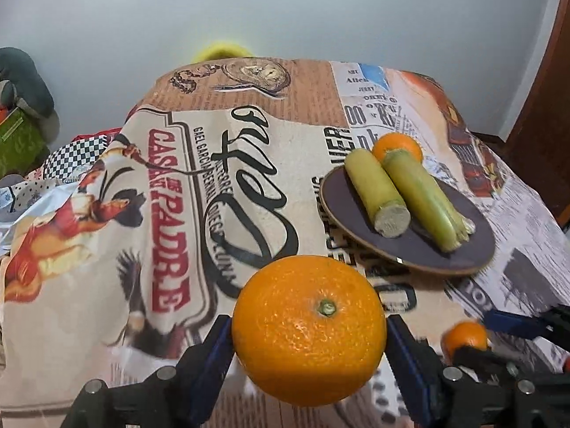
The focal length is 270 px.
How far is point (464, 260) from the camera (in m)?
0.223
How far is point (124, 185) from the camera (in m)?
0.224
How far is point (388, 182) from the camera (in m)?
0.247
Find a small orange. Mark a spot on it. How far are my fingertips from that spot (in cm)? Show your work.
Where the fingertips would meet: pixel (310, 320), depth ~ 13.1 cm
Small orange: pixel (309, 322), depth ~ 9.0 cm
Ahead = object depth - fingertip depth = 9.0 - 13.1 = -4.1 cm
Right of the fingertips ~ 0.0 cm
Down from the fingertips ~ -1.0 cm
Distance = sqrt(ahead**2 + right**2 + down**2) = sqrt((-4.1)**2 + 0.0**2 + (-1.0)**2) = 4.2 cm
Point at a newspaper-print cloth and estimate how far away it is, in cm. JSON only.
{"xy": [203, 190], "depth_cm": 26.2}
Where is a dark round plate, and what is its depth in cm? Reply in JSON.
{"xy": [414, 250], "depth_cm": 23.0}
